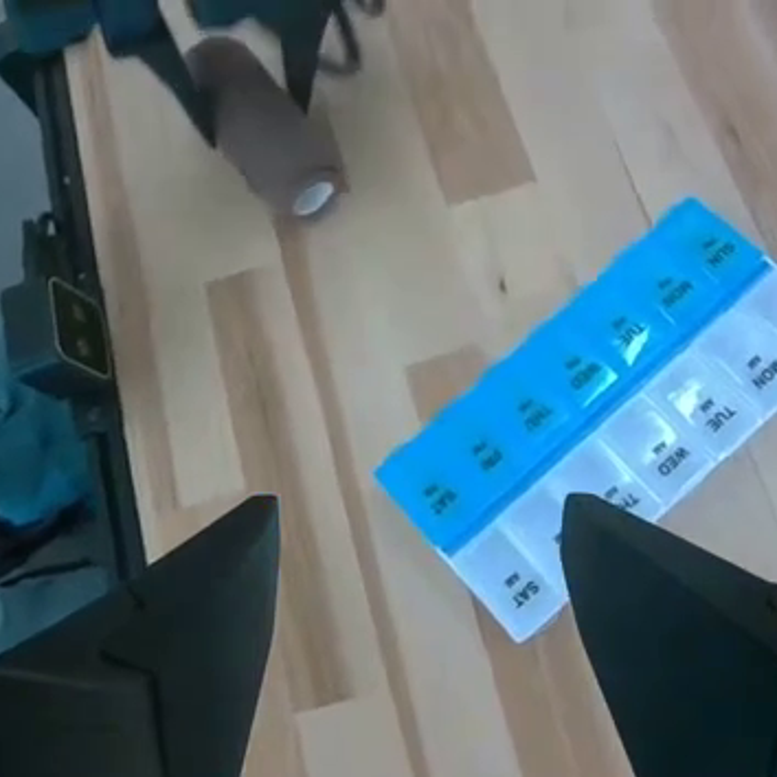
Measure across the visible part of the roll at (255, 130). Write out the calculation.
True span ≈ 4.5 cm
Endpoints: (226, 159), (289, 97)
Span in the image = √((289 - 226)² + (159 - 97)²) = 88 px
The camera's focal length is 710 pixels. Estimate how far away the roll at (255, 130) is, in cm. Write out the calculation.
Distance from the camera = focal length · true span / span in the image = 710 · 4.5 / 88 = 36.3 cm
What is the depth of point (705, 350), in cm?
29.2
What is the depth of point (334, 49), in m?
0.400
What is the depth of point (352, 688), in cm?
31.1
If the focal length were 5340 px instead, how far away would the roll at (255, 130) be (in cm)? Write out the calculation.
Distance from the camera = focal length · true span / span in the image = 5340 · 4.5 / 88 = 273.1 cm
